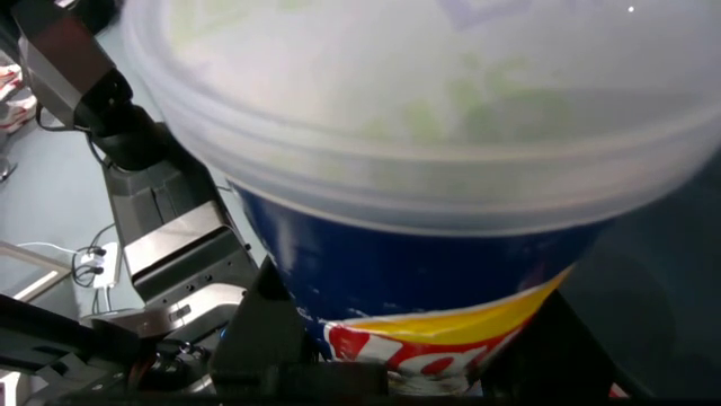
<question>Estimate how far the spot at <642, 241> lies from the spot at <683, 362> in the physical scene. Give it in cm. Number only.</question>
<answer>6.7</answer>
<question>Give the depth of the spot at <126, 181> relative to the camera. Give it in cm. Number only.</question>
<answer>56.6</answer>
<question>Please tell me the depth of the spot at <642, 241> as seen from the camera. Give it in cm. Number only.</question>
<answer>22.1</answer>
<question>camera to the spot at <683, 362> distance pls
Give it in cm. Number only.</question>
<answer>18.8</answer>
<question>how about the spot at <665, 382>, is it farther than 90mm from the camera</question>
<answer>yes</answer>
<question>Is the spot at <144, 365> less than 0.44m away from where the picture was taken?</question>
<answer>yes</answer>
